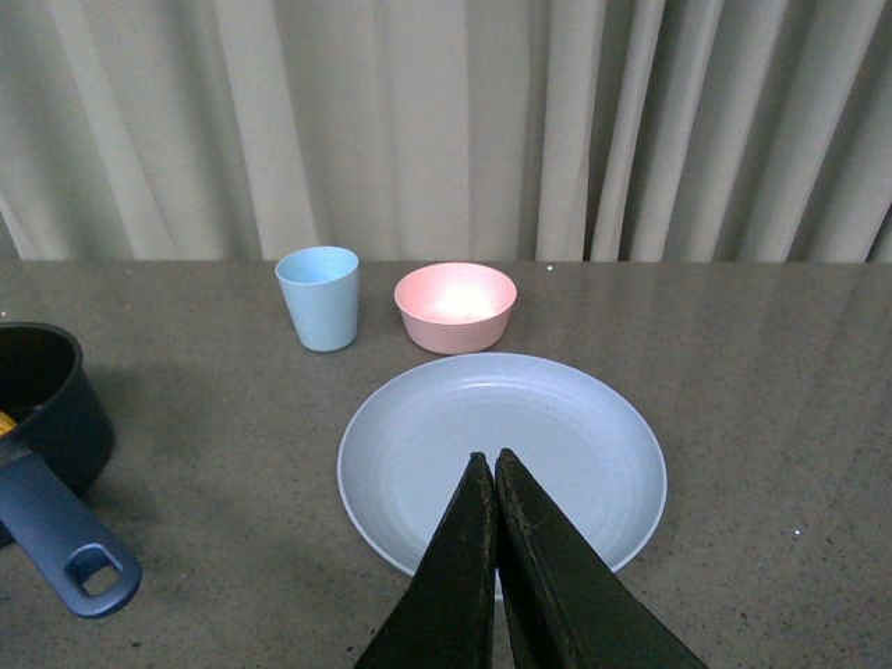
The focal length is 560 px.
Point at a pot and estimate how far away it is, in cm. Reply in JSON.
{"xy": [57, 442], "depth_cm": 37.2}
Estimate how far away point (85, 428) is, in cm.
39.9
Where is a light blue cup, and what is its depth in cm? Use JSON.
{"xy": [329, 321], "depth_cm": 52.0}
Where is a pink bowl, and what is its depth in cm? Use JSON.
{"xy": [453, 305], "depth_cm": 59.7}
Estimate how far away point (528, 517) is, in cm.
7.9
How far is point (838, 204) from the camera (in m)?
0.667
